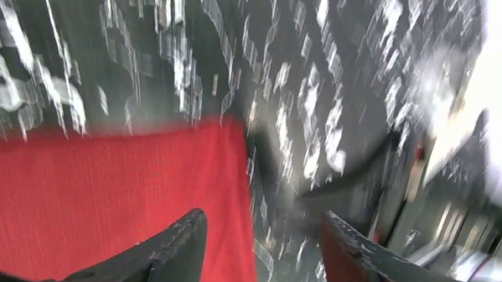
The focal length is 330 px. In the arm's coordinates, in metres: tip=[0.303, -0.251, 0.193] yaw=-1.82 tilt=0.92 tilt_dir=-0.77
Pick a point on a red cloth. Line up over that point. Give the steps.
Red cloth: at (85, 198)
Spot straight below the gripper: (160, 179)
Error right in the picture ≈ -0.062 m
Error up in the picture ≈ -0.014 m
Picture right, in the arm's axes = (cos(yaw), sin(yaw)) = (cos(-1.82), sin(-1.82)) = (-0.247, -0.969)
Picture up, in the arm's axes = (-sin(yaw), cos(yaw)) = (0.969, -0.247)
Move = error right × picture right + error up × picture up = -0.062 × (-0.247, -0.969) + (-0.014) × (0.969, -0.247) = (0.002, 0.064) m
Target = tip + move = (0.303, -0.251) + (0.002, 0.064) = (0.305, -0.187) m
Length of the move = √(0.002² + 0.064²) = 0.064 m
Already lined up (within 0.02 m)? 0.064 ≥ 0.02, so no
